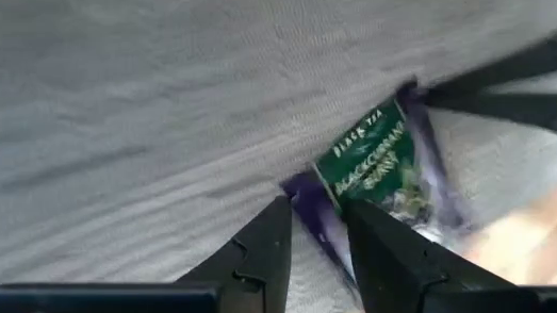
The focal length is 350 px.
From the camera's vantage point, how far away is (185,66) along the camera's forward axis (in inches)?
3.08

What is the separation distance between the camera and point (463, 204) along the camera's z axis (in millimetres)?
132

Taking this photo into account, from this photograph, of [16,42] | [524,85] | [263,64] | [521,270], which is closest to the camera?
[16,42]

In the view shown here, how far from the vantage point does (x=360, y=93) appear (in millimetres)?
101

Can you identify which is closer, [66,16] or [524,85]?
[66,16]

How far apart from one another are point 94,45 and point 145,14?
0.012 meters

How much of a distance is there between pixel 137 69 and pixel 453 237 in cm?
12.8

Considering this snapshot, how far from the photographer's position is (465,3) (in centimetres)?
10.8

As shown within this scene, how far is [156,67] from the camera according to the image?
0.076m

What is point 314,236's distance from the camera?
10.8 centimetres

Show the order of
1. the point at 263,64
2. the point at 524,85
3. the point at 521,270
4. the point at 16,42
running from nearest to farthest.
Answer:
the point at 16,42 → the point at 263,64 → the point at 524,85 → the point at 521,270

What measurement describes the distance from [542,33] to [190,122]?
13.8 cm

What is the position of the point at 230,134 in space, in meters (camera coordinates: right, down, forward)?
(-0.012, -0.005, 0.087)

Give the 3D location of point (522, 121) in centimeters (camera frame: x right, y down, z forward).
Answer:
(7.8, -1.1, 10.6)

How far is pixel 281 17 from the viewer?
0.277 ft

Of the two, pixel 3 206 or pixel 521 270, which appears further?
pixel 521 270

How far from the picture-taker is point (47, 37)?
0.220 ft

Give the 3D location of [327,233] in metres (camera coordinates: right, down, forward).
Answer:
(0.016, 0.025, 0.109)

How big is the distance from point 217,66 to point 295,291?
0.073m

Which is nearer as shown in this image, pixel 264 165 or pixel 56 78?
pixel 56 78

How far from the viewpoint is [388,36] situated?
0.099 m

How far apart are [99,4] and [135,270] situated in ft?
0.199
